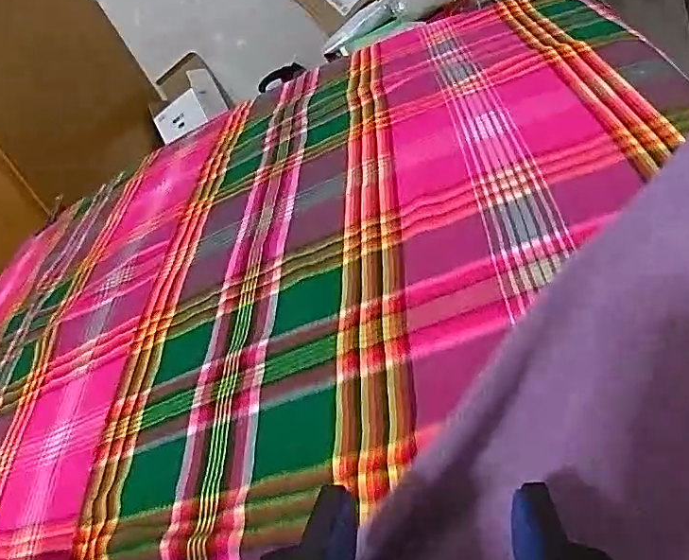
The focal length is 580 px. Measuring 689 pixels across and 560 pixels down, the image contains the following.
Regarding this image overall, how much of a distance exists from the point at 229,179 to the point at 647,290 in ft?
1.168

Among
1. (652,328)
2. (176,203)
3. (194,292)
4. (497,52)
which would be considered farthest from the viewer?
(176,203)

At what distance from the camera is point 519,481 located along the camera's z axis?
14.0cm

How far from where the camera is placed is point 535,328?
0.174m

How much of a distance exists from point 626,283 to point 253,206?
0.269m

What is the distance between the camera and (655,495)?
12.0cm

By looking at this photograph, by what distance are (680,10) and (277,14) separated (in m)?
1.069

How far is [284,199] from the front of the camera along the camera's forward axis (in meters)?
0.371

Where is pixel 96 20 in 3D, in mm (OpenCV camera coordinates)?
(-655, -675, 1297)

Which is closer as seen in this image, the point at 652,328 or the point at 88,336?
the point at 652,328

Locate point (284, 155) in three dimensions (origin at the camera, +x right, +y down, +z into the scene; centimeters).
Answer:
(-4.7, -9.4, 43.2)

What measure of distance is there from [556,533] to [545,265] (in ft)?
0.464

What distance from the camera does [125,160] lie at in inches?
52.05

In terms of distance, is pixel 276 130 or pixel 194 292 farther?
pixel 276 130

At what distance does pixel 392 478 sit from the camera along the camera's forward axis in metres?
0.177

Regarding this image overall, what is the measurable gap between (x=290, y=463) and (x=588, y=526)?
4.48 inches

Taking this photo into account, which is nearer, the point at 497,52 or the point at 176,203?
the point at 497,52

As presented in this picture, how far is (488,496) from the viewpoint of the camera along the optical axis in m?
0.141

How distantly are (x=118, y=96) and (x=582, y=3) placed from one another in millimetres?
1219

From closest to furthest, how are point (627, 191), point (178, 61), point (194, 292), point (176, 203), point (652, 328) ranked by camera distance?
point (652, 328) < point (627, 191) < point (194, 292) < point (176, 203) < point (178, 61)

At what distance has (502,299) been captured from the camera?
213mm

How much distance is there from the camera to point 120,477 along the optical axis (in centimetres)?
24.9

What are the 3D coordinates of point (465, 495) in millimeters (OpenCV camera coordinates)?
(31, 57, 144)
